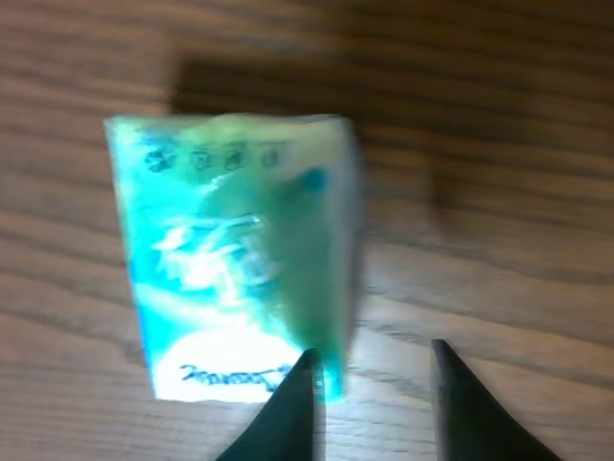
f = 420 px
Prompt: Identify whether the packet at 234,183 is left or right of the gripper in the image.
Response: left

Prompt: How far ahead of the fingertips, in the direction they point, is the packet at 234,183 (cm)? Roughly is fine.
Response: 1 cm

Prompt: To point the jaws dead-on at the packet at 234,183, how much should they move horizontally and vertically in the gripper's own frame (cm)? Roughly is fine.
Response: 3 cm to the left, then 4 cm up

